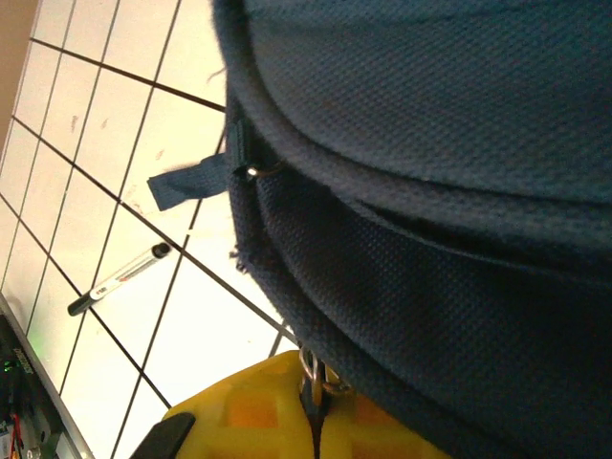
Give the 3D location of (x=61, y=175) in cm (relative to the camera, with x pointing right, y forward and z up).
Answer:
(-25.2, 38.7, 6.0)

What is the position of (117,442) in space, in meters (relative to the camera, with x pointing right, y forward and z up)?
(-0.148, 0.293, -0.163)

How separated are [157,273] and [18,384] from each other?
9.56 inches

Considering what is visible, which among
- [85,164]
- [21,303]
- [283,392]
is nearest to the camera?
[283,392]

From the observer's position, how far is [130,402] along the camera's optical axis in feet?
0.941

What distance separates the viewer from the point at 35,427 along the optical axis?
14.23 inches

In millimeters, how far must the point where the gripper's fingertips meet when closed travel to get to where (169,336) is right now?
200

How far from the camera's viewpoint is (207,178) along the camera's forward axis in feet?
0.812

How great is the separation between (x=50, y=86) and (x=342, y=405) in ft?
1.640

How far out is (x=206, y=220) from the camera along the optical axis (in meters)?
0.251

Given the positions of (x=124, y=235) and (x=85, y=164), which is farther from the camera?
(x=85, y=164)

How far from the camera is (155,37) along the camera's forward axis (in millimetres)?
303

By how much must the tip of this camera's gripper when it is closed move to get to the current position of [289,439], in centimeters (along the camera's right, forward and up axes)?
(-0.5, -3.7, 0.4)

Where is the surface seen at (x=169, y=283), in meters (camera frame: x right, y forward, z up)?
(-0.097, 0.268, -0.036)

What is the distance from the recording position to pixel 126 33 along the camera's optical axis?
1.083 feet

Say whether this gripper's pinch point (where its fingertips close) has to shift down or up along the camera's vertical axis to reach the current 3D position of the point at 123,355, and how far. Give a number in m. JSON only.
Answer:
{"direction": "down", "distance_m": 0.061}

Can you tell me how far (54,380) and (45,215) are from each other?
0.171m

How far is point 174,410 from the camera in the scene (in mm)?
65

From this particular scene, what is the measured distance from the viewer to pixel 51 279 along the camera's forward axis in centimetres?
38.2

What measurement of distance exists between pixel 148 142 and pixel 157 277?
0.108 metres

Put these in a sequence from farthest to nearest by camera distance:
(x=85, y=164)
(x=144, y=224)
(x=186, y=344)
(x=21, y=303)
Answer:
(x=21, y=303) → (x=85, y=164) → (x=144, y=224) → (x=186, y=344)

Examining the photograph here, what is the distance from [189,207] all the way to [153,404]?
0.144m

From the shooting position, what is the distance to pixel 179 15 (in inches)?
11.27

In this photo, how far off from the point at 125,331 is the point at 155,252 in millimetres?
79

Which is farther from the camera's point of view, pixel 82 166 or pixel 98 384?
pixel 82 166

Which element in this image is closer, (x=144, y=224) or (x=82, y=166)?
(x=144, y=224)

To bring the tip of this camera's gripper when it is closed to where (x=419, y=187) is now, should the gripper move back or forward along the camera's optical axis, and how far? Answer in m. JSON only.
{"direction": "back", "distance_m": 0.041}
